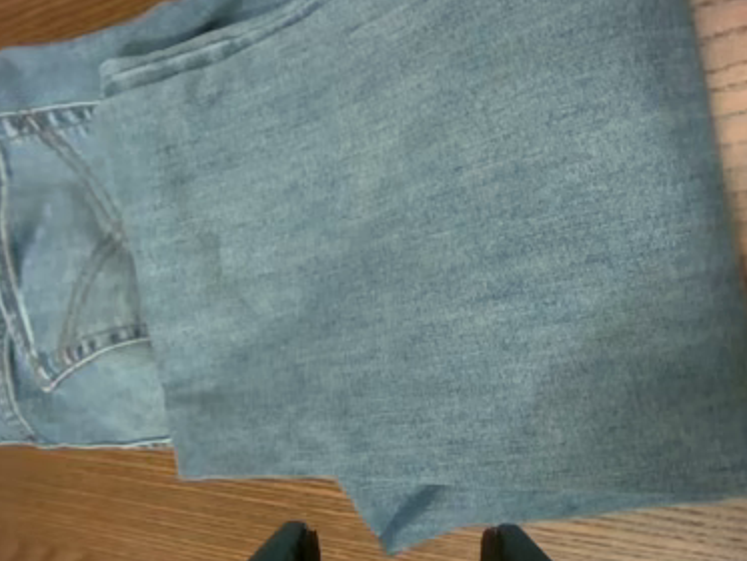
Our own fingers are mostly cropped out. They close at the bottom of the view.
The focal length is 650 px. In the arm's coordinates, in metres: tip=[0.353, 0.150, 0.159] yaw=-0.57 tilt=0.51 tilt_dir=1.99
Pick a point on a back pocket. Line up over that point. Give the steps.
Back pocket: pixel (63, 271)
Going straight down, the gripper lands at: (576, 365)
Offset right in the picture ≈ -0.256 m
Offset up in the picture ≈ 0.023 m
Picture right, in the arm's axes = (cos(yaw), sin(yaw)) = (cos(-0.57), sin(-0.57)) = (0.842, -0.540)
Picture up, in the arm's axes = (-sin(yaw), cos(yaw)) = (0.540, 0.842)
Move = offset right · picture right + offset up · picture up = -0.256 · (0.842, -0.540) + 0.023 · (0.540, 0.842) = (-0.203, 0.158) m
Goal = tip + move = (0.353, 0.150) + (-0.203, 0.158) = (0.150, 0.308) m
Distance to move = √((-0.203)² + 0.158²) = 0.257 m
Lined up before moving (within 0.02 m)? 0.257 ≥ 0.02, so no
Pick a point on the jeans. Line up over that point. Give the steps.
Jeans: pixel (329, 201)
Going straight down, the gripper lands at: (576, 365)
Offset right in the picture ≈ -0.098 m
Offset up in the picture ≈ 0.056 m
Picture right, in the arm's axes = (cos(yaw), sin(yaw)) = (cos(-0.57), sin(-0.57)) = (0.842, -0.540)
Picture up, in the arm's axes = (-sin(yaw), cos(yaw)) = (0.540, 0.842)
Move = offset right · picture right + offset up · picture up = -0.098 · (0.842, -0.540) + 0.056 · (0.540, 0.842) = (-0.052, 0.100) m
Goal = tip + move = (0.353, 0.150) + (-0.052, 0.100) = (0.301, 0.250) m
Distance to move = √((-0.052)² + 0.100²) = 0.113 m
Lined up before moving (within 0.02 m)? 0.113 ≥ 0.02, so no
